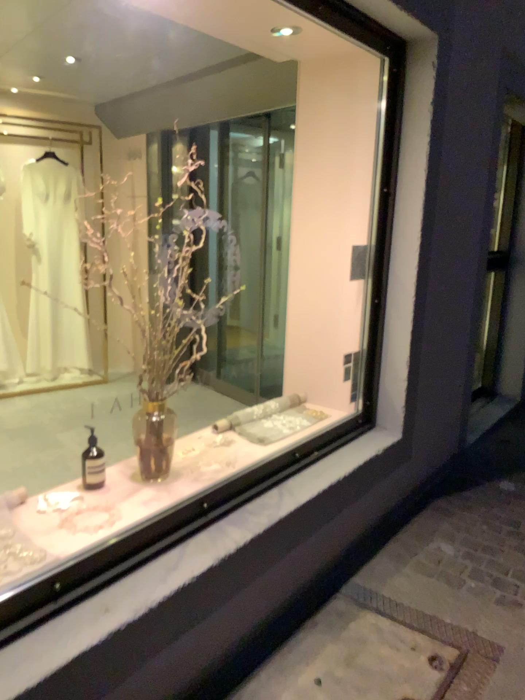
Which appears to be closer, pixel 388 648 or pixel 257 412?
pixel 388 648

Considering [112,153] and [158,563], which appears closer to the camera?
[158,563]

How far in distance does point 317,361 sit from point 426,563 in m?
1.02

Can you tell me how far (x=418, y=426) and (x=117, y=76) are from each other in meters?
2.93

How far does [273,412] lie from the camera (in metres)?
2.66

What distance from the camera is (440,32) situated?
2467 millimetres

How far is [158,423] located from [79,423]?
2.07 m

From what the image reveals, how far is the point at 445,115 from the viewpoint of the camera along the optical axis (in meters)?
2.59

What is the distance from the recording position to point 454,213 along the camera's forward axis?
2793mm

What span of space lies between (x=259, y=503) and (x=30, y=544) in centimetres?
74

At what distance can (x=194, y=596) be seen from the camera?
1.63 meters

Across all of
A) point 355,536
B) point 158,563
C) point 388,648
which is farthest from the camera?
point 355,536

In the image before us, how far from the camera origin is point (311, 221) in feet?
9.00

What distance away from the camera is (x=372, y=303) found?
2.73 metres

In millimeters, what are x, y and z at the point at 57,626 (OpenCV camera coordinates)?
(-470, 654, 1351)

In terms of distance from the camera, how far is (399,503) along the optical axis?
281 centimetres

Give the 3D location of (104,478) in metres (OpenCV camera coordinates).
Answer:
(-0.55, 0.47, 2.04)

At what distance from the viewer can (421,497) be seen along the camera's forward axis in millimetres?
2938

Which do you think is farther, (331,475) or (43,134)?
(43,134)

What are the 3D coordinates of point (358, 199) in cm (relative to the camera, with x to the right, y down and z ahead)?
(44, -65, 265)

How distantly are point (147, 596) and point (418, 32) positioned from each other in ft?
7.24

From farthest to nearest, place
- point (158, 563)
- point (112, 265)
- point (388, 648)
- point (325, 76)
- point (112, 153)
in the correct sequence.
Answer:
point (112, 153), point (325, 76), point (112, 265), point (388, 648), point (158, 563)

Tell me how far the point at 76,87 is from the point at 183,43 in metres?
1.59
